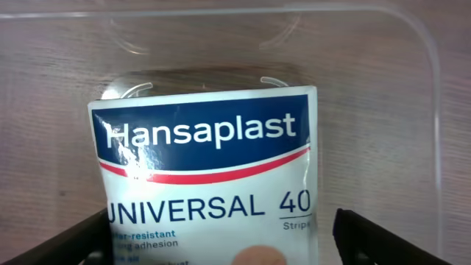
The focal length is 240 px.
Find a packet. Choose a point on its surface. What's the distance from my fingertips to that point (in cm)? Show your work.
Where the fingertips would meet: pixel (232, 219), depth ≈ 9.5 cm
Packet: pixel (207, 154), depth ≈ 7.8 cm
Forward = object depth - fingertip depth = 7.8 - 9.5 = -1.7 cm
Right of the fingertips ≈ -0.8 cm
Down from the fingertips ≈ -2.7 cm
Total distance = sqrt(forward^2 + right^2 + down^2) = sqrt((-1.7)^2 + (-0.8)^2 + (-2.7)^2) = 3.3 cm
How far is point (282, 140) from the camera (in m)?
0.080
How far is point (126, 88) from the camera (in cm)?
12.0
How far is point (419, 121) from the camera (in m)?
0.135
